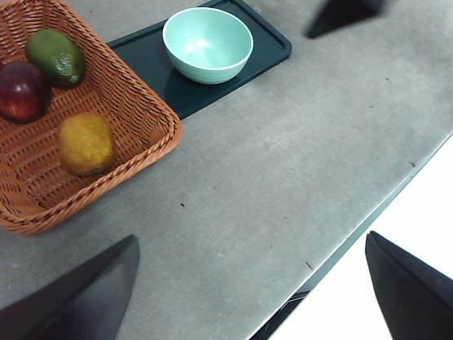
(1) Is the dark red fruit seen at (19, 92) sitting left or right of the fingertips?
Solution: left
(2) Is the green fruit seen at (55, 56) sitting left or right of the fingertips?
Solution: left
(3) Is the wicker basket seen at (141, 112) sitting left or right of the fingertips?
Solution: left
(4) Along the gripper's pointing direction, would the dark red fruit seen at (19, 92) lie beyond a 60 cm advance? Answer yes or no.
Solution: No
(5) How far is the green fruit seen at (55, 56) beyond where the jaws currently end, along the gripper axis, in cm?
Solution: 33.8
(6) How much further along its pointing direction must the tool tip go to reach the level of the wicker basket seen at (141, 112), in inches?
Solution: 12.5
